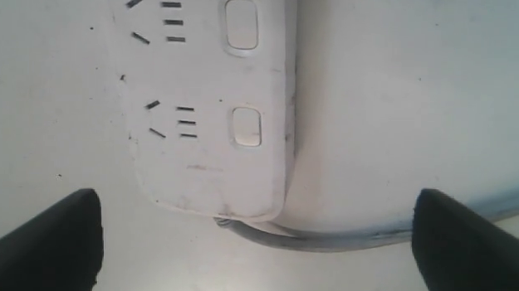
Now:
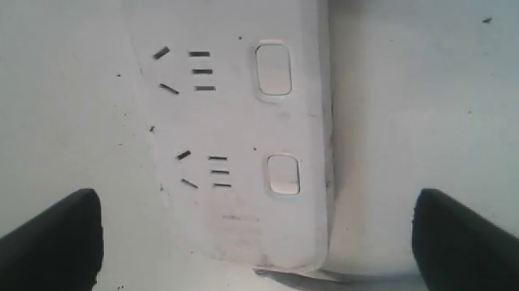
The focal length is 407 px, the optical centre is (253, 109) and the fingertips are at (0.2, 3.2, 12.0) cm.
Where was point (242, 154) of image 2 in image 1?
[208, 105]
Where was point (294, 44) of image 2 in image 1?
[262, 0]
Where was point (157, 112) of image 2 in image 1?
[128, 61]
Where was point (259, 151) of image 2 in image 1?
[225, 102]
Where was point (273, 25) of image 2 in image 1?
out of view
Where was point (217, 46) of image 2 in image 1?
out of view
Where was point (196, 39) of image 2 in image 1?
out of view
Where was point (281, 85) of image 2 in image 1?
[248, 40]
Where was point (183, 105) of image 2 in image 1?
[153, 55]
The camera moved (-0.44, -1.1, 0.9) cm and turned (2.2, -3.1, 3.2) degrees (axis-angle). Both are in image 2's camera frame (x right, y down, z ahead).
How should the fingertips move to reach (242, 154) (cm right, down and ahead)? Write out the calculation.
Same point in image 1: (208, 105)
Lens distortion: small
With the camera's turn undone = (208, 105) rotated by (-2.2, 3.1, -3.2) degrees = (230, 123)
Shift in y = 123 − 154 = -31 px
Pixels from centre = 123 − 109 = 14 px
Depth = (focal length × move down − pixels from centre × move ahead) ÷ shift = (407 × (-1.1) − 14 × 0.9) ÷ (-31) = (-447.7 − 12.6) ÷ (-31) = -460.3 ÷ (-31) = 14.8 cm
Right of the camera = (x − centre x) × depth ÷ focal length = (242 − 253) × 14.8 ÷ 407 = -0.4 cm
Down from the camera = (y − centre y) × depth ÷ focal length = (154 − 109) × 14.8 ÷ 407 = 1.6 cm
Offset = (right, down, depth) − fingertips = (-0.4, 1.6, 14.8) − (0.2, 3.2, 12.0) = (-0.6, -1.6, 2.8) cm
If I closed now, would that point be between the fingertips? no
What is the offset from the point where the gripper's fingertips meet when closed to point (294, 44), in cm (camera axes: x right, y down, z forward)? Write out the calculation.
Same point in image 1: (262, 0)
Lens distortion: small
With the camera's turn undone = (262, 0) rotated by (-2.2, 3.1, -3.2) degrees = (278, 15)
Shift in y = 15 − 44 = -29 px
Pixels from centre = 15 − 109 = -94 px
Depth = (focal length × move down − pixels from centre × move ahead) ÷ shift = (407 × (-1.1) − (-94) × 0.9) ÷ (-29) = (-447.7 − (-84.6)) ÷ (-29) = -363.1 ÷ (-29) = 12.5 cm
Right of the camera = (x − centre x) × depth ÷ focal length = (294 − 253) × 12.5 ÷ 407 = 1.3 cm
Down from the camera = (y − centre y) × depth ÷ focal length = (44 − 109) × 12.5 ÷ 407 = -2.0 cm
Offset = (right, down, depth) − fingertips = (1.3, -2.0, 12.5) − (0.2, 3.2, 12.0) = (1.1, -5.2, 0.5) cm
If I closed now, would that point be between the fingertips? no
